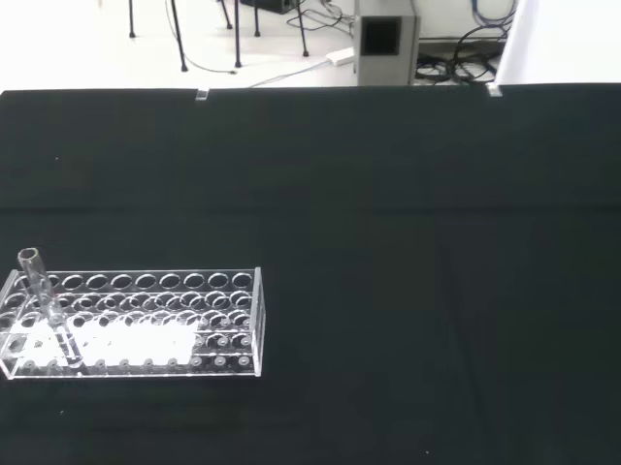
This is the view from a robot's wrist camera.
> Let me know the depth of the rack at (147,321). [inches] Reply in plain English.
Along the camera's viewing axis, the rack at (147,321) is 23.4 in out.
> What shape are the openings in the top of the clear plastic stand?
The openings are round.
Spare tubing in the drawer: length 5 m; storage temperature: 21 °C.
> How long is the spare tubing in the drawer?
The spare tubing is 5 m long.
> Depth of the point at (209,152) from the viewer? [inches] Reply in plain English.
In this image, the depth of the point at (209,152) is roughly 34.9 in.
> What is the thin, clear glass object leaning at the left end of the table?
It is a test tube.
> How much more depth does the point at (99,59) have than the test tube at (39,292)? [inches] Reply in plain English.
Subtracting the depth of the test tube at (39,292) from that of the point at (99,59) gives 87.2 in.
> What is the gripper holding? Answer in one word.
Nothing.
